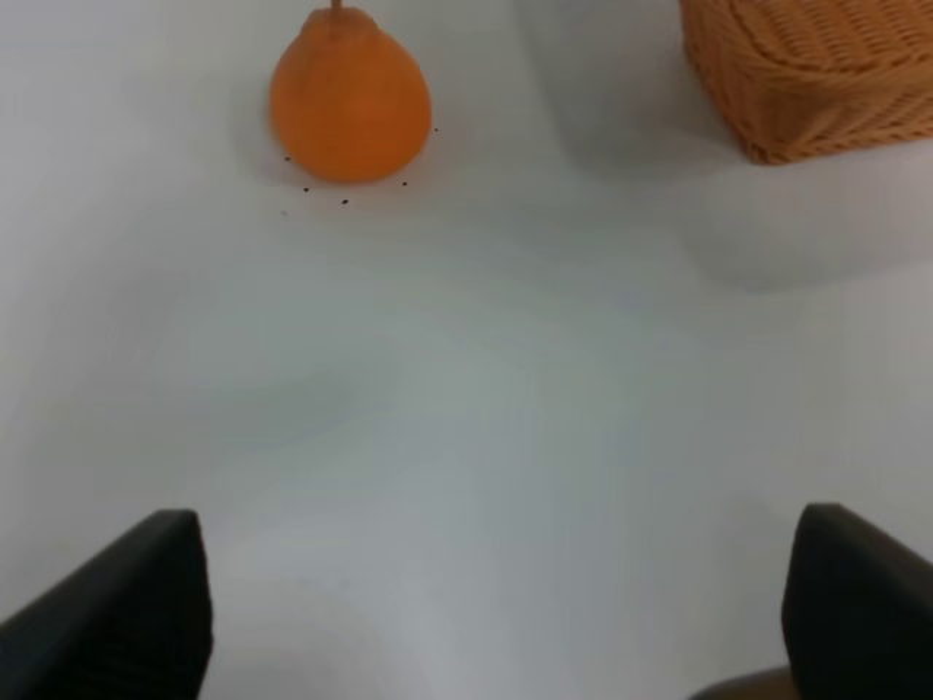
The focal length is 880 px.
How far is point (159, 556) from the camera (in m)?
0.11
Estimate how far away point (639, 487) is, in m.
0.38
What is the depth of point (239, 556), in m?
0.37
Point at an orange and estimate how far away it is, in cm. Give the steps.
Location: (350, 96)
Opposite edges: (288, 50), (410, 160)
Span in pixels = sqrt((410 - 288)**2 + (160 - 50)**2) = 164 px
True span ~ 8.0 cm
Distance = focal length * true span / span in pixels = 880 * 8.0 / 164 = 42.9 cm
